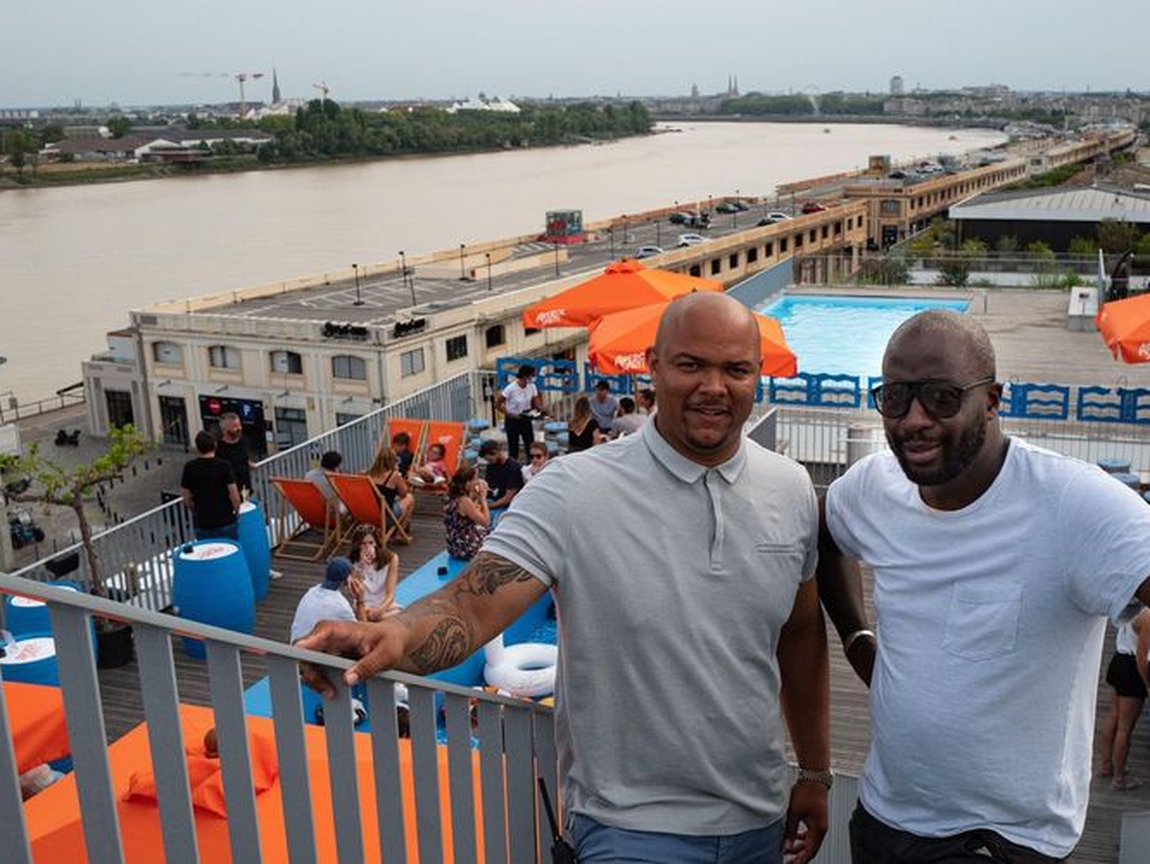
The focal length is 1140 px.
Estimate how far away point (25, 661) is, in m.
5.309
